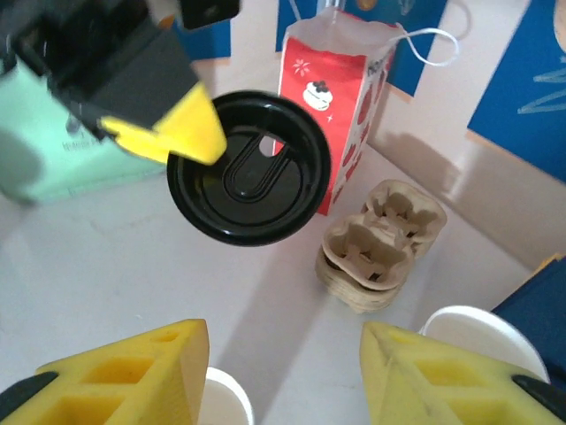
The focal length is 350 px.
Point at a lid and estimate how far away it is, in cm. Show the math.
Location: (250, 168)
Opposite edges: (205, 234), (300, 109)
Size in the image = sqrt((300 - 205)**2 + (234 - 109)**2) = 157 px
True size ~ 8.7 cm
Depth = focal length * true size / size in the image = 350 * 8.7 / 157 = 19.4 cm
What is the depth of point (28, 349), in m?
0.380
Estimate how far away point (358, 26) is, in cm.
51.7
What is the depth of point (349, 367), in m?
0.397
